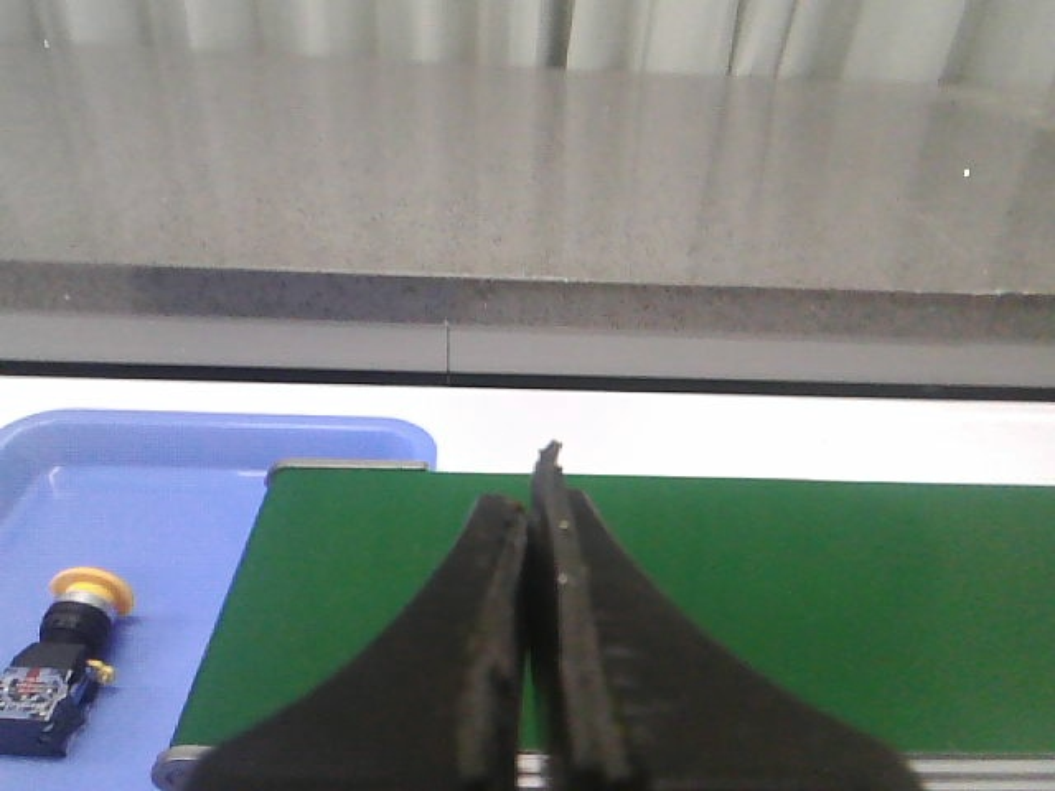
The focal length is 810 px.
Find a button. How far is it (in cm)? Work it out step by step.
Pixel: (65, 658)
Opposite edges: (27, 648), (101, 688)
Apparent size = √((101 − 27)² + (688 − 648)²) = 84 px
Physical size ≈ 3.8 cm
Depth = focal length × physical size ÷ apparent size = 810 × 3.8 ÷ 84 = 36.6 cm
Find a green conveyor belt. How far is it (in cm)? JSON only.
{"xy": [792, 577], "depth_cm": 36.7}
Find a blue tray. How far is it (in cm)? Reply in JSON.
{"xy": [183, 496], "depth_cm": 48.1}
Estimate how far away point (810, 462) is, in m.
0.543
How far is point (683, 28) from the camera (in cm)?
95.8
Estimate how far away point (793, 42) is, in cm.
97.4
